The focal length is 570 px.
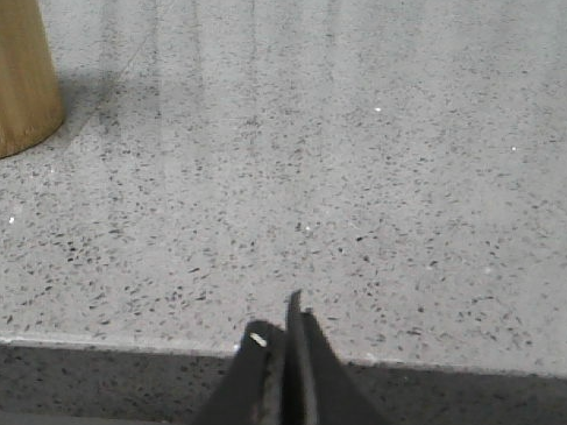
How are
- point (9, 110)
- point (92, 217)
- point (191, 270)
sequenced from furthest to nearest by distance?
1. point (9, 110)
2. point (92, 217)
3. point (191, 270)

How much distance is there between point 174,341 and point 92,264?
49mm

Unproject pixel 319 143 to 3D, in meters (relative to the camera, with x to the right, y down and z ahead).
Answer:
(0.017, -0.033, 0.273)

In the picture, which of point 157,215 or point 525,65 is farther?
point 525,65

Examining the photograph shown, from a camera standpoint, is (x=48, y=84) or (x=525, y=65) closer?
(x=48, y=84)

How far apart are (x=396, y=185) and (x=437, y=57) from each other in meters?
0.15

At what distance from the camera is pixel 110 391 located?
0.602 feet

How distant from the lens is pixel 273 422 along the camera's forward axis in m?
0.08

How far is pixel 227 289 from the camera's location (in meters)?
0.19

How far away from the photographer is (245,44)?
378mm

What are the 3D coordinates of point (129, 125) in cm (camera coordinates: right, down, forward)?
(-7.7, -4.4, 28.7)

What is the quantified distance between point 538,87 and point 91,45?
276 mm

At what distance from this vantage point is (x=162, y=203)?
0.23 meters

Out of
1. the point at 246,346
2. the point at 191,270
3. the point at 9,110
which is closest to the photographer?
the point at 246,346

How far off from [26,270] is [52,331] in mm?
33

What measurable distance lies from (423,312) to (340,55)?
22.1 centimetres

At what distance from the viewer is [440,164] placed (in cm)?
25.8

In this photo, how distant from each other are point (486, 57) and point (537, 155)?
4.67 inches

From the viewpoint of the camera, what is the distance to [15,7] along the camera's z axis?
0.783ft

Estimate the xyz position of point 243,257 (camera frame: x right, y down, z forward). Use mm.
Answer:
(-14, 16, 206)

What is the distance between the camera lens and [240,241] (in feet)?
0.70

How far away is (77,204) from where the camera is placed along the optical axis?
232 mm

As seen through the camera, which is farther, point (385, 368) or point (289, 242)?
point (289, 242)
